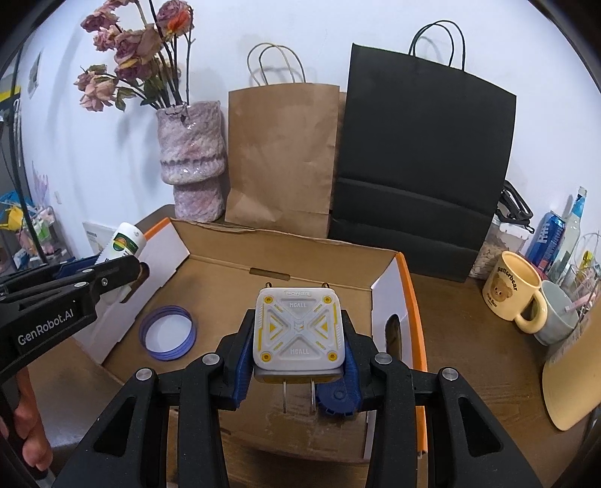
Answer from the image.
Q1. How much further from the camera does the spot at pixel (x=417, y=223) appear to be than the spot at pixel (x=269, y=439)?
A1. Approximately 15.4 centimeters.

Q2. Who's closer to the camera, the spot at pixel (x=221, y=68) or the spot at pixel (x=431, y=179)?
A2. The spot at pixel (x=431, y=179).

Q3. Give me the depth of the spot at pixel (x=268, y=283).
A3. Approximately 28.4 centimeters.

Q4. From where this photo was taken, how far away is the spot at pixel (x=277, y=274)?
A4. Approximately 31.3 centimeters.

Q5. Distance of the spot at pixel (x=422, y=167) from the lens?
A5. Approximately 25.8 centimeters.

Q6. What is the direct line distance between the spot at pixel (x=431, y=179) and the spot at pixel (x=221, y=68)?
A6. Approximately 42.9 centimeters.

